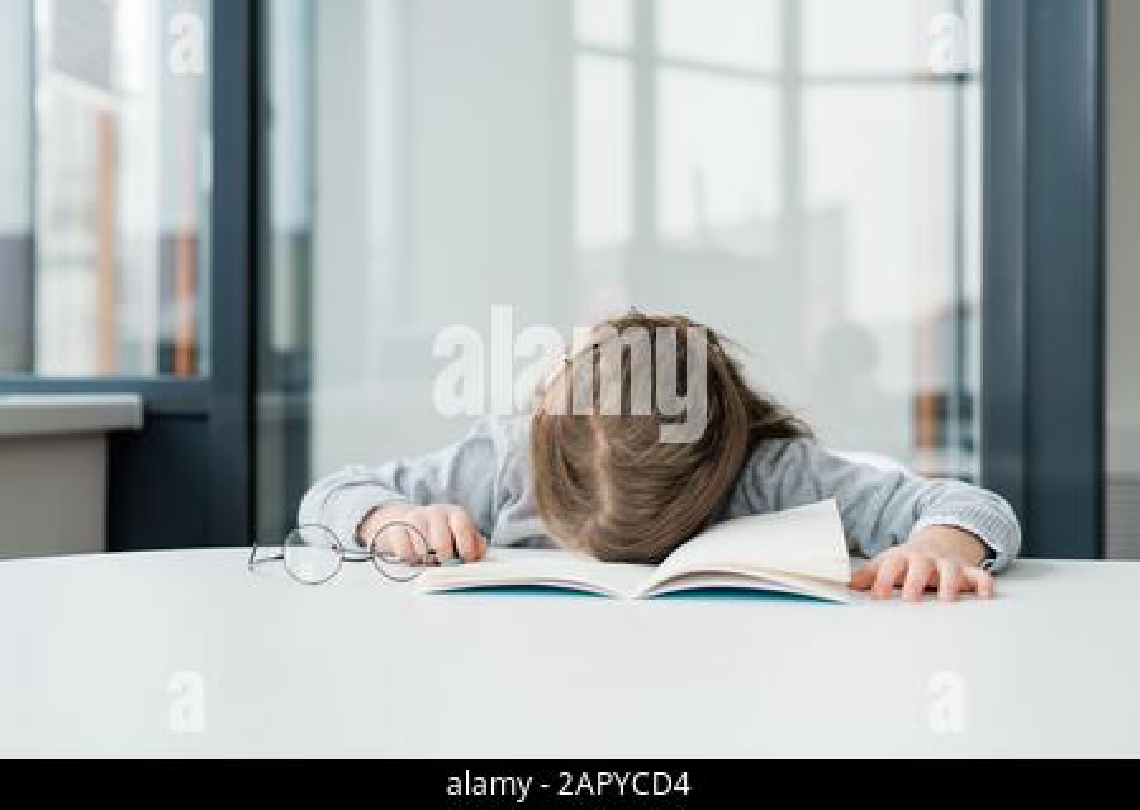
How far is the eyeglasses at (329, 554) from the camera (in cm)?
103.7
